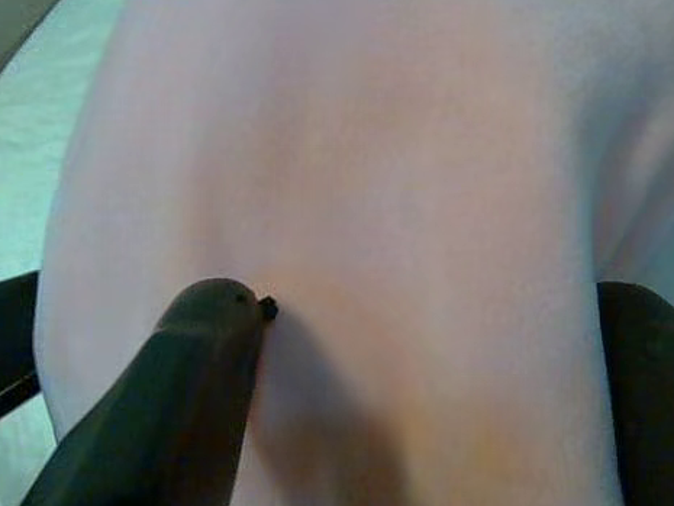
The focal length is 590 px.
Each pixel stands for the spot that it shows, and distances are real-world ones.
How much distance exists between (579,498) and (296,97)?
82 mm

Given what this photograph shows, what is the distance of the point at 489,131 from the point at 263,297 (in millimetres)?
50

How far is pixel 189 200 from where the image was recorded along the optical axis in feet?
0.410

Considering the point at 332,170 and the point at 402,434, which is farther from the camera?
the point at 332,170

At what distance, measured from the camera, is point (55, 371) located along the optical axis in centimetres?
16.1

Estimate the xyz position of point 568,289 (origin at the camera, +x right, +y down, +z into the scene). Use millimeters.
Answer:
(31, 5, 77)

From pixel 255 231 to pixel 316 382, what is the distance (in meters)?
0.032

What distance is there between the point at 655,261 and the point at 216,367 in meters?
0.080

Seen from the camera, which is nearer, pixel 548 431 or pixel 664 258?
pixel 548 431

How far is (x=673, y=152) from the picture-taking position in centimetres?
8.9

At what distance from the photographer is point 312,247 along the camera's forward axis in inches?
4.17

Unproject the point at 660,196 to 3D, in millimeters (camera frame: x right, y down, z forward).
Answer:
(52, -9, 92)

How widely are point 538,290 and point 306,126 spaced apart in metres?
0.054

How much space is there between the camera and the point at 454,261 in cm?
8.5

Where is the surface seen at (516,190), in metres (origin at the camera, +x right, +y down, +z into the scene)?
(0.026, -0.009, 0.082)

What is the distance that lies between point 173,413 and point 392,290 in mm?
39

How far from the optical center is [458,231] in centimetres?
8.5

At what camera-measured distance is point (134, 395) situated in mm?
68

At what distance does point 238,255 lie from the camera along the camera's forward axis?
0.114m

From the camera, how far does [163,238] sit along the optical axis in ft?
0.423
